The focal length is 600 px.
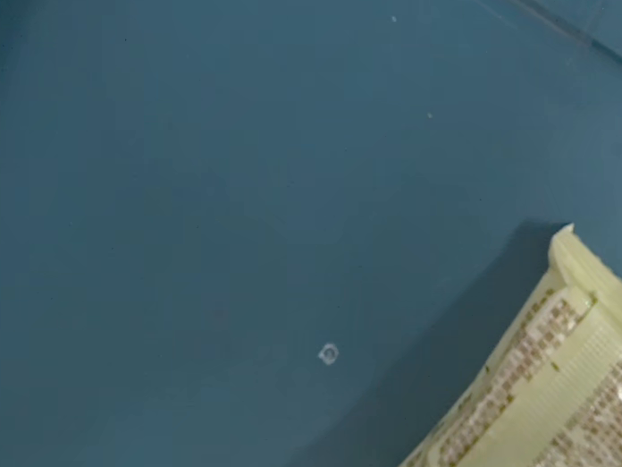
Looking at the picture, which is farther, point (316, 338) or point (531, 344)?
point (316, 338)

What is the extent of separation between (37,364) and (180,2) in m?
0.081

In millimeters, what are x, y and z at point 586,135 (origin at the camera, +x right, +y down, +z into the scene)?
(54, -18, 107)

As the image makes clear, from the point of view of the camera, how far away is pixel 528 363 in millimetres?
107

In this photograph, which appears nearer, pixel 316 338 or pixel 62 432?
pixel 316 338

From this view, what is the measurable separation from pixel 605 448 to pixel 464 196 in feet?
0.173

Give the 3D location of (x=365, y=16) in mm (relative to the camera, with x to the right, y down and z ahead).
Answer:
(12, -40, 120)

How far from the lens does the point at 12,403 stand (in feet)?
0.518

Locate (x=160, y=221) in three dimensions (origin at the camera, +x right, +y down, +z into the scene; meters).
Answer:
(-0.029, -0.002, 0.141)

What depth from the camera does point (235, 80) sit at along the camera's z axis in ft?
0.431

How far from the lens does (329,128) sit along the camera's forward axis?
0.125 meters

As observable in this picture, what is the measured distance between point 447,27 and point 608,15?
3.1cm

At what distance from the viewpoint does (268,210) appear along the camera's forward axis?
132 mm

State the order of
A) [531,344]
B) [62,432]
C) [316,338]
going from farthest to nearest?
[62,432]
[316,338]
[531,344]

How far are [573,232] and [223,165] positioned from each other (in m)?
0.073

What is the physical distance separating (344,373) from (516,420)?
0.126ft

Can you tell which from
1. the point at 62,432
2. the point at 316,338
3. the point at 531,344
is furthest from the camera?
the point at 62,432

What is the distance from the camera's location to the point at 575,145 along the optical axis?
0.108 m

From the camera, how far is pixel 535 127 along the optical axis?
111 millimetres

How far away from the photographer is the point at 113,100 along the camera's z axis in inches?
5.56

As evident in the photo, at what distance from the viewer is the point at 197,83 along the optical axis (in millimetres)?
134

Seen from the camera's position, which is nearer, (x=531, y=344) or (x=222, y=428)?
(x=531, y=344)

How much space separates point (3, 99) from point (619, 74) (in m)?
0.129
